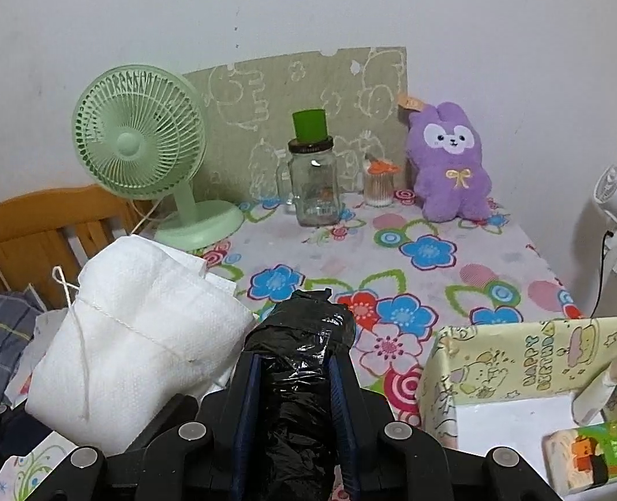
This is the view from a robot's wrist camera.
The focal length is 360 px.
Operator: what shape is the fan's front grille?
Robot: it's round, like a circle.
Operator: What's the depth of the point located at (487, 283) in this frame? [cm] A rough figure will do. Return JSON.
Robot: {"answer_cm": 42}
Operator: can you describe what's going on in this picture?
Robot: a table with a bright floral cover holds a green fan, a glass jar, a purple plush toy and an open box with a cartoon print. in front, a black gripper is around something wrapped in shiny black plastic, next to a bundle of white cloth. there's a plain pale wall behind it all.
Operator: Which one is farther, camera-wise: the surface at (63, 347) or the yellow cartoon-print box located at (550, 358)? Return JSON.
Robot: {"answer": "yellow cartoon-print box located at (550, 358)"}
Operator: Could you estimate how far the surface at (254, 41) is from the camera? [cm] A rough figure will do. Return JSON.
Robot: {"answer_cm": 57}
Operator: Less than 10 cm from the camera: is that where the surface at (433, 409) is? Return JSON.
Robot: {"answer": false}
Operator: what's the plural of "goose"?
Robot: geese
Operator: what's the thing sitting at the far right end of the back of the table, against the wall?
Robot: a purple plush toy
